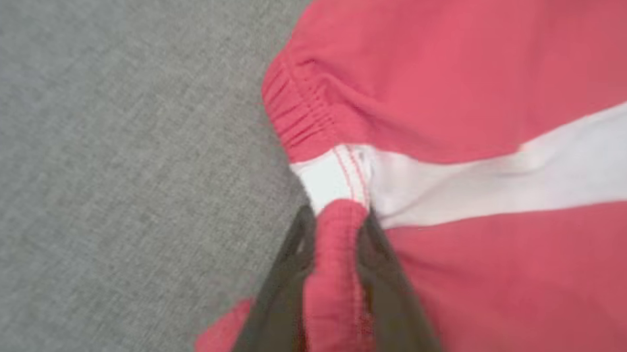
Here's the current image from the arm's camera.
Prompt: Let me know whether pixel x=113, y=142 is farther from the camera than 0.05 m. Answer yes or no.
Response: yes

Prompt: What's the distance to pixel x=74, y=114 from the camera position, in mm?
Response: 102

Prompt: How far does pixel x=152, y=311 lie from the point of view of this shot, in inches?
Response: 3.8

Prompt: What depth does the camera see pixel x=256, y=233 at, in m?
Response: 0.109

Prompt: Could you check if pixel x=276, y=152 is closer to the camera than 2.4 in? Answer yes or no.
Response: no

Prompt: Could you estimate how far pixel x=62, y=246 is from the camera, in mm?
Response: 95

